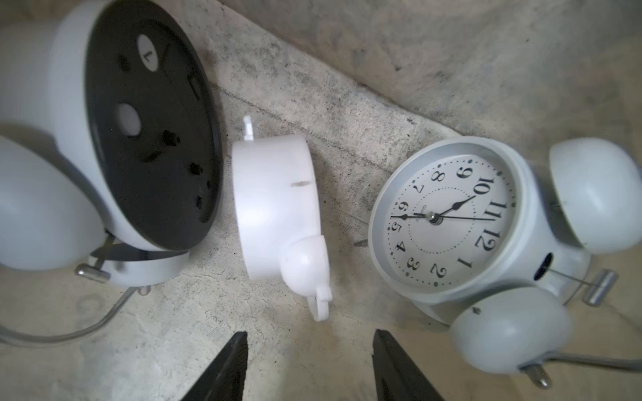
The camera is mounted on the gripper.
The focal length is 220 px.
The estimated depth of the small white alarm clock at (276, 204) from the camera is 10.9 cm.
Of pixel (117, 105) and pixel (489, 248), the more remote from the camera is pixel (489, 248).
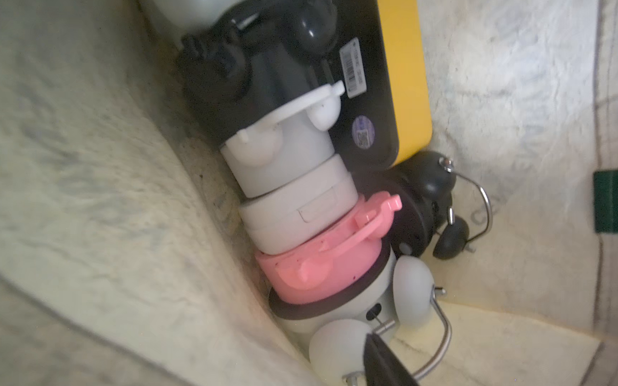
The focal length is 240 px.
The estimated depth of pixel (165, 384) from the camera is 7.5 cm.
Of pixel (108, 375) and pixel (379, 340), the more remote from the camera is pixel (379, 340).
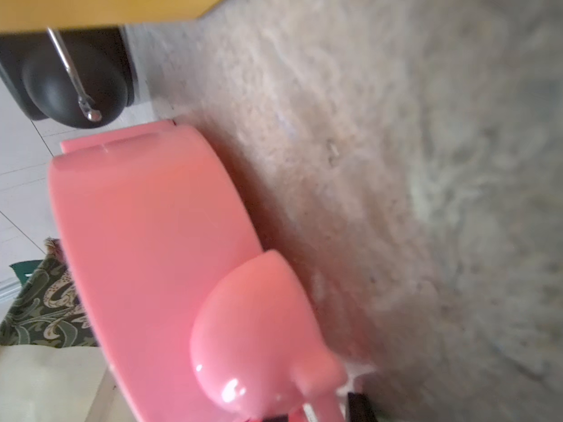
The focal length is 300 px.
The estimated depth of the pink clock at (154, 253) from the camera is 7.9 cm.
